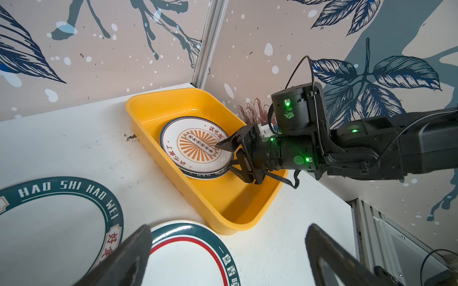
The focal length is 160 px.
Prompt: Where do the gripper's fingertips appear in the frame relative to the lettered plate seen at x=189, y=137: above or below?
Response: below

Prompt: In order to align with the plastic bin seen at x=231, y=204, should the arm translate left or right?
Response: right

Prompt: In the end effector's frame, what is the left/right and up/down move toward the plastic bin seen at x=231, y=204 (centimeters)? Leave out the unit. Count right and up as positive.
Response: (1, -18)

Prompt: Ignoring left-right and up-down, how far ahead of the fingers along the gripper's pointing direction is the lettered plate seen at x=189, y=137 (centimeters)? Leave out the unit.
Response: 31

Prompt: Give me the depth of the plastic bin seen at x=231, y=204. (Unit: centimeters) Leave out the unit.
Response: 35

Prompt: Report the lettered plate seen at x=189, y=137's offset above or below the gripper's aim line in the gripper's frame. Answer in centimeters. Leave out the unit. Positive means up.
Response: -9

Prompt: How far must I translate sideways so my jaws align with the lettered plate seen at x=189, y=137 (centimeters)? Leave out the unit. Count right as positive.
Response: -9

